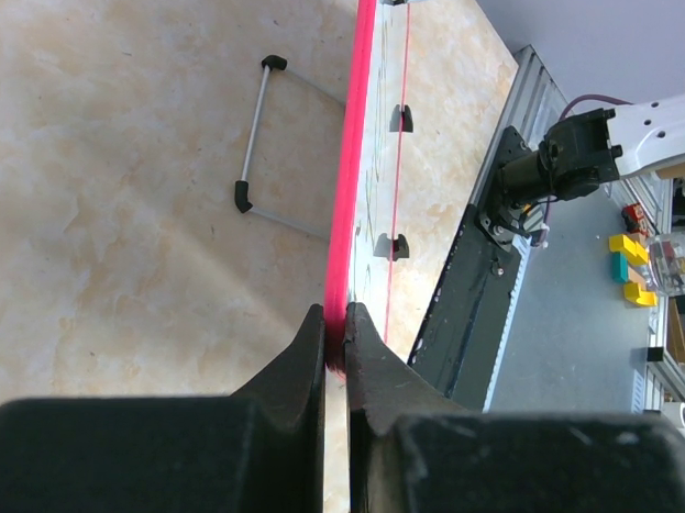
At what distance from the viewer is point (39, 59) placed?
30.8 cm

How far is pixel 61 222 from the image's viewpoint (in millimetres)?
299

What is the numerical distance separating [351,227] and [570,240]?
71.4 cm

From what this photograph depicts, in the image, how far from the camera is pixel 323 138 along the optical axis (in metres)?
0.459

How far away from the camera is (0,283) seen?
0.272 metres

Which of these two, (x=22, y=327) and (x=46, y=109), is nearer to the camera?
(x=22, y=327)

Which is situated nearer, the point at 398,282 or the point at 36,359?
the point at 36,359

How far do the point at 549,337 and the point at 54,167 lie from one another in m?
0.609

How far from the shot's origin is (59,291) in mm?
291

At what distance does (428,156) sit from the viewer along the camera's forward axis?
564 millimetres

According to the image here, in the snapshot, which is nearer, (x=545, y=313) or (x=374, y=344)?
(x=374, y=344)

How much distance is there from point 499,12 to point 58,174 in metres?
0.744

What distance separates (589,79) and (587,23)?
0.333 ft

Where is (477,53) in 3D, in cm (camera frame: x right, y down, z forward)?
(19.8, -29.8, 69.2)

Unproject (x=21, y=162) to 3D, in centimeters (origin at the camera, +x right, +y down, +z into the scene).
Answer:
(-20.0, -5.9, 29.1)

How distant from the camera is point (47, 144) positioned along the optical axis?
0.303m

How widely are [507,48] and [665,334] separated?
632mm

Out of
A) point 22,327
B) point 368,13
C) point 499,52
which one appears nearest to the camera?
point 368,13

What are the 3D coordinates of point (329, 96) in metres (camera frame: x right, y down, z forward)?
(-0.013, -0.161, 0.474)

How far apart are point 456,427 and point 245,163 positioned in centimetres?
38.3

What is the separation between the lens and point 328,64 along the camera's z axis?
48.2 centimetres

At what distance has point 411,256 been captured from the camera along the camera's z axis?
50.9 cm

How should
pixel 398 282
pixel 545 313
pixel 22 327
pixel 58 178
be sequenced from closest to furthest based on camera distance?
1. pixel 22 327
2. pixel 58 178
3. pixel 398 282
4. pixel 545 313
